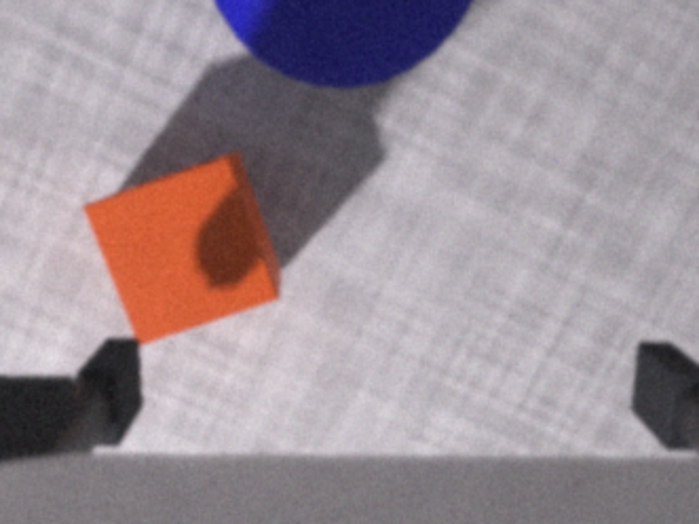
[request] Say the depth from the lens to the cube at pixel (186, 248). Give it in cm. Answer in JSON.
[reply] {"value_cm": 16.5}
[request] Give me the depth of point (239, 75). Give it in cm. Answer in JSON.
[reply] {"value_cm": 19.1}
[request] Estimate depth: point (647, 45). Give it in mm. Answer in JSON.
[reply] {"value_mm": 197}
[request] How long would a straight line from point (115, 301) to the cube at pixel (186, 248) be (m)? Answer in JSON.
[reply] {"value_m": 0.043}
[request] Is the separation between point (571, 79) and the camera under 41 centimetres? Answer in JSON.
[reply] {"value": true}
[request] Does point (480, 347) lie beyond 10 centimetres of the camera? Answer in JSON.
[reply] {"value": true}
